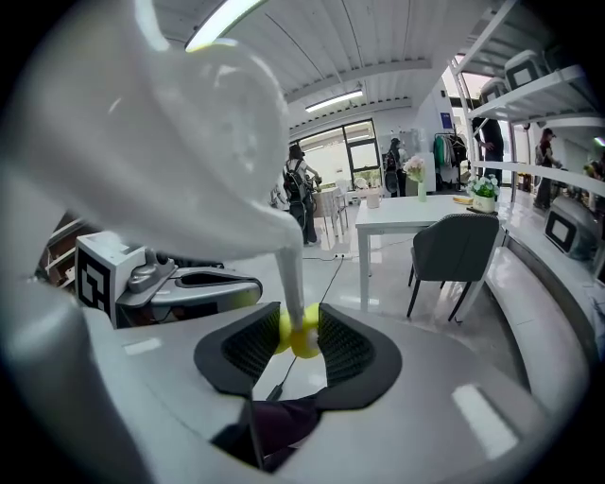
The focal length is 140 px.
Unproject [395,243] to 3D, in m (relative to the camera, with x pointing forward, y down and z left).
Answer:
(1.766, 0.094, -1.281)

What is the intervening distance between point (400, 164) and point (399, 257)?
7.701 ft

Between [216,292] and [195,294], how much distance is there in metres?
0.019

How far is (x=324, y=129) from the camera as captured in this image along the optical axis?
3833 mm

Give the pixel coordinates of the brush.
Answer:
(301, 337)

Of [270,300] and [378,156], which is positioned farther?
[378,156]

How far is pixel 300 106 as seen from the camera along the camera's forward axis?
111.35 inches

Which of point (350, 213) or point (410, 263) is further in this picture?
point (350, 213)

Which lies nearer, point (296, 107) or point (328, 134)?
point (296, 107)

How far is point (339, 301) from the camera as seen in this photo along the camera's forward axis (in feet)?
3.881

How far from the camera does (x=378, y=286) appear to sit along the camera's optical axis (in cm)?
119.9

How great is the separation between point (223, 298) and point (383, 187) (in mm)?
4587

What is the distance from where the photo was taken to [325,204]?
2.233 metres

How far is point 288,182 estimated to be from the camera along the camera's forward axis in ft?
6.657

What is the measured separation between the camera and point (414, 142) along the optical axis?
2.692 meters

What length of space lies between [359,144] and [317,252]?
3950 millimetres

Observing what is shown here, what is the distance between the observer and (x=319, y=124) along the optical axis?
373.3cm

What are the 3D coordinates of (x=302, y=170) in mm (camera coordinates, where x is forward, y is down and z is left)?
(1975, -970, 15)
